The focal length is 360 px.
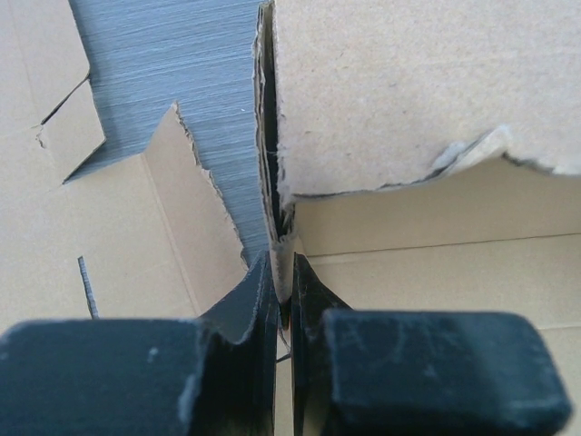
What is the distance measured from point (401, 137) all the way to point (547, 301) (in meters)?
0.21

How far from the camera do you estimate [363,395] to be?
0.098 feet

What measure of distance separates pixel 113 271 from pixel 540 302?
0.937 ft

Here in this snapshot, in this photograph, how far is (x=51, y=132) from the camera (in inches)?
10.99

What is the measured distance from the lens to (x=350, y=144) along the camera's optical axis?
0.09 metres

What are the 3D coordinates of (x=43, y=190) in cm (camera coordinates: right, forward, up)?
(-18.7, 26.5, 2.2)

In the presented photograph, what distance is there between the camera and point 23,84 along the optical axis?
29.7cm

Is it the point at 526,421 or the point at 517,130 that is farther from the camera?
the point at 517,130

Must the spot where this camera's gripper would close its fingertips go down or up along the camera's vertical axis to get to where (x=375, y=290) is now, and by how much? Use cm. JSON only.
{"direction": "down", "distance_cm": 2.8}

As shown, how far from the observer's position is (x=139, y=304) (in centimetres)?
23.5

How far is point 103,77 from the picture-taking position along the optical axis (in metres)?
0.30

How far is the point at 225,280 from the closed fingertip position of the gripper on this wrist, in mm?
101

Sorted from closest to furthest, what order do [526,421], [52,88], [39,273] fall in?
[526,421]
[39,273]
[52,88]

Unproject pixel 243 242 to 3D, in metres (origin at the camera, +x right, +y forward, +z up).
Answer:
(-0.033, 0.249, -0.015)

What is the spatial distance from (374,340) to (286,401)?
207 mm

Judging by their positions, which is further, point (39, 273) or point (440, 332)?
point (39, 273)

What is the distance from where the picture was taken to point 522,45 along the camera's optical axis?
0.307 feet

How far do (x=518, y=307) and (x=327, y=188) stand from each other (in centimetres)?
20.9

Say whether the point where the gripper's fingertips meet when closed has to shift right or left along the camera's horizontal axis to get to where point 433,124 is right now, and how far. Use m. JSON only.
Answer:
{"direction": "right", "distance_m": 0.039}

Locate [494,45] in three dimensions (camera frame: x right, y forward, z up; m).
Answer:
(0.054, 0.094, 0.047)

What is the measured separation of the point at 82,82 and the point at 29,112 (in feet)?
0.17

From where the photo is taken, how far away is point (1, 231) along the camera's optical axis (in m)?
0.26

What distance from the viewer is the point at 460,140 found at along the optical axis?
8.8 cm

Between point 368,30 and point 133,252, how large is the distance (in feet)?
0.70

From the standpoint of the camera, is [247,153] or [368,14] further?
[247,153]

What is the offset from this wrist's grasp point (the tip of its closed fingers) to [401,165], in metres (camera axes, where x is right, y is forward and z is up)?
(0.030, -0.063, 0.031)

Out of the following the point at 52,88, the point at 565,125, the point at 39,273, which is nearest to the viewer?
the point at 565,125
